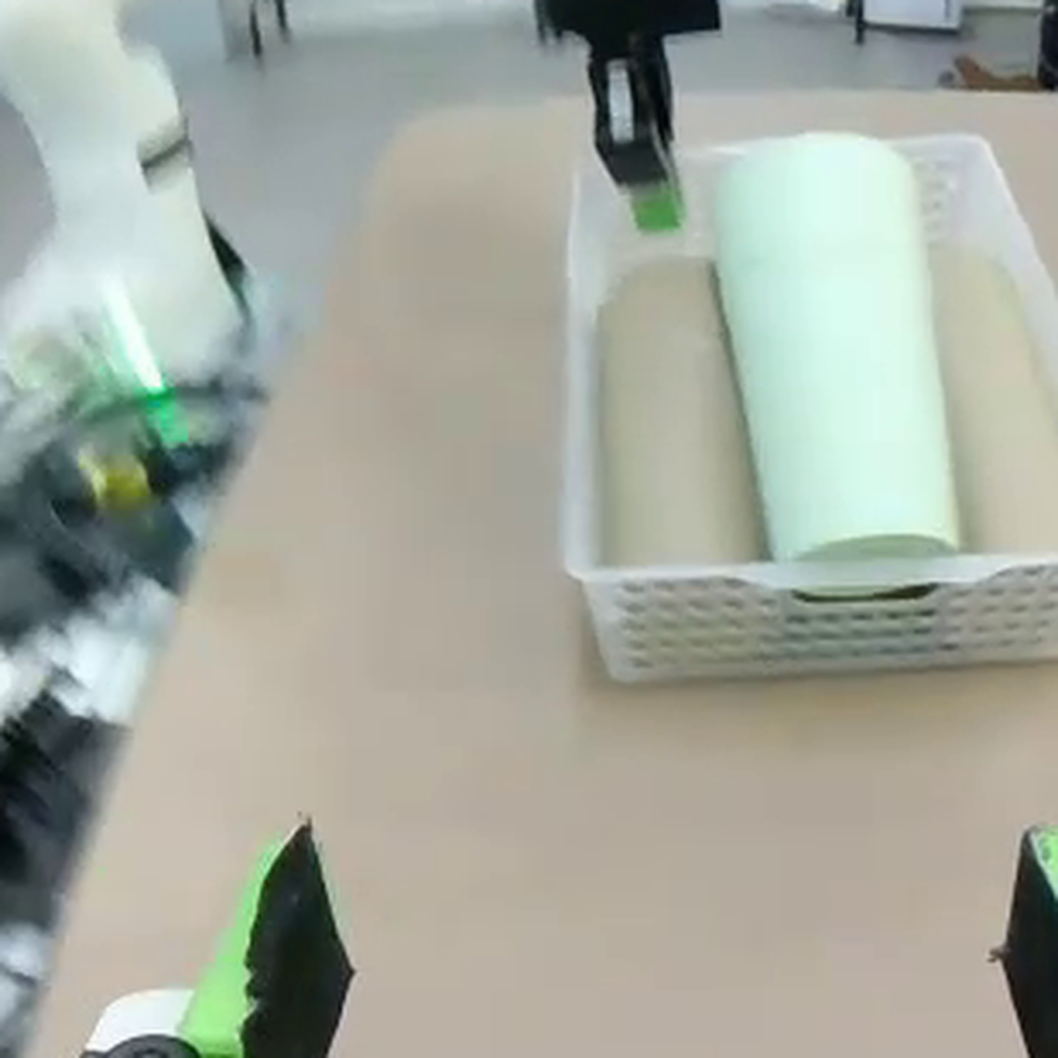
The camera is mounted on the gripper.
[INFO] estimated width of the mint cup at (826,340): 0.073 m.
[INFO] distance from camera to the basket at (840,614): 0.439 m.
